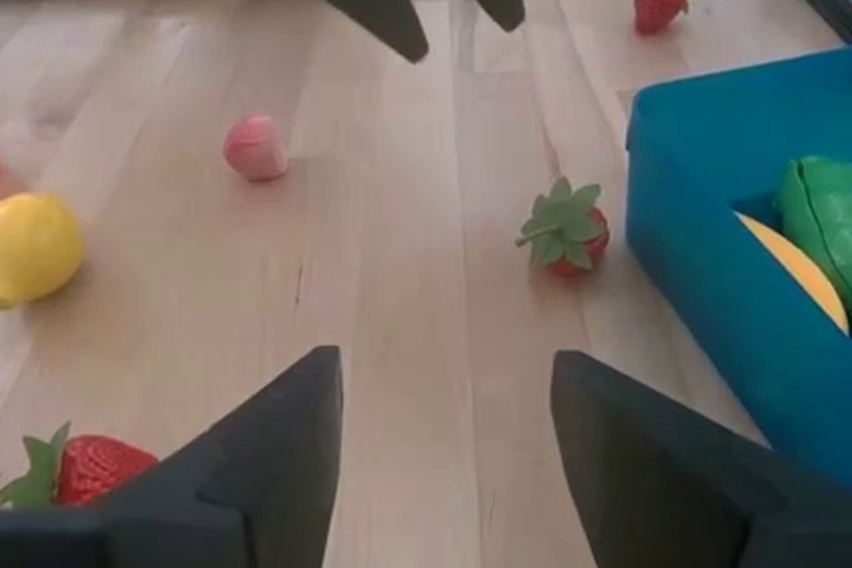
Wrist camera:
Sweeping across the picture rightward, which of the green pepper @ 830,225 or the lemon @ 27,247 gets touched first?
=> the lemon
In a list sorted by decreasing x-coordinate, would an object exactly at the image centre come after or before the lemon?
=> before
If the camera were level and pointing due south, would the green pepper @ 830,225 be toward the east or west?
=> west
